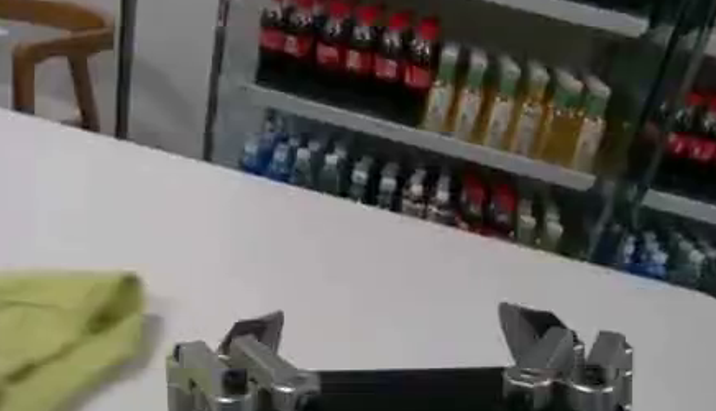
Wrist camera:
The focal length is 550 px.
**Question:** How much is the distance from pixel <135, 323> to pixel <288, 117>?
a) 132 cm b) 77 cm
**Answer:** a

**Question:** What's the spatial distance between pixel <25, 364> and pixel <204, 212>?
a) 12 cm b) 24 cm
**Answer:** b

**Question:** How far off is pixel <624, 32> from whoever took this picture?
a) 57 cm b) 118 cm
**Answer:** b

**Question:** Does the camera see pixel <146, 281> from a shorter distance than pixel <135, 323>?
a) No b) Yes
**Answer:** a

**Question:** How far is pixel <146, 281> to pixel <700, 178>?
a) 62 cm b) 29 cm c) 275 cm d) 130 cm
**Answer:** d

**Question:** Need to know the nearer one: pixel <700, 178> or pixel <288, 117>.
a) pixel <288, 117> b) pixel <700, 178>
**Answer:** b

**Question:** Check whether the distance from the camera to pixel <204, 212> exceeds 33 cm.
a) Yes b) No
**Answer:** a

